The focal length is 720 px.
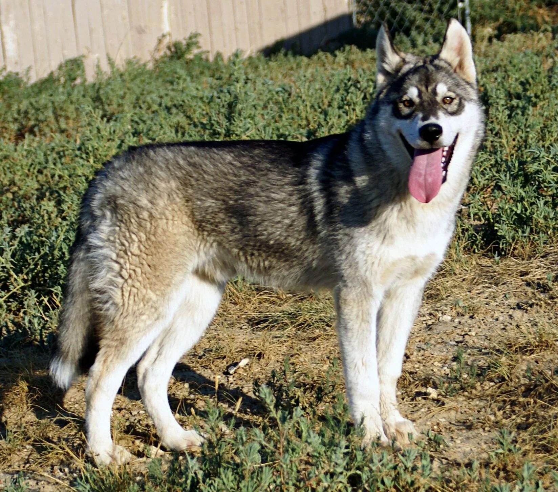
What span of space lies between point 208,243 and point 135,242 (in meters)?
0.39

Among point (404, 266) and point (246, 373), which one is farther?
point (246, 373)

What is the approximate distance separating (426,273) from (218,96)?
149 inches

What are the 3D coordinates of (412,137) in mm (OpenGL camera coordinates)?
(609, 494, -3297)

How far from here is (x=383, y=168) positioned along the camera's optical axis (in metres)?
3.54

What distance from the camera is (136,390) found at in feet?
14.1

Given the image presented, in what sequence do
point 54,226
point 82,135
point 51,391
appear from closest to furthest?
point 51,391
point 54,226
point 82,135

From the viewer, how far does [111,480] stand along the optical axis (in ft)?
10.1

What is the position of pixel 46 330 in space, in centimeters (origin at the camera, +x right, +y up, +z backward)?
(-159, -58, -496)

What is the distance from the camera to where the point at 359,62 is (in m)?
9.85

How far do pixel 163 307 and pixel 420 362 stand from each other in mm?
1569

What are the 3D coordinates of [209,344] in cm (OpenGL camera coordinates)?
(-45, -64, -469)

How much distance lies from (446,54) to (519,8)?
9.66 metres

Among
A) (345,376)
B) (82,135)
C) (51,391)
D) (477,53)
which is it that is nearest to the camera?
(345,376)

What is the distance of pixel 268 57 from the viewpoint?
1188 centimetres

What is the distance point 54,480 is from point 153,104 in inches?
203

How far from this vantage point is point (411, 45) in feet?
37.4

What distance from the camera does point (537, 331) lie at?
4.13 m

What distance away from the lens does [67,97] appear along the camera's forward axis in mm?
8750

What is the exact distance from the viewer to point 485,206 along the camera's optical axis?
17.8ft

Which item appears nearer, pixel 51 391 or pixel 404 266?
pixel 404 266

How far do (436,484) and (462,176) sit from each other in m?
1.50

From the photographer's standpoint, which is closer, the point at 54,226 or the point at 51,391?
the point at 51,391
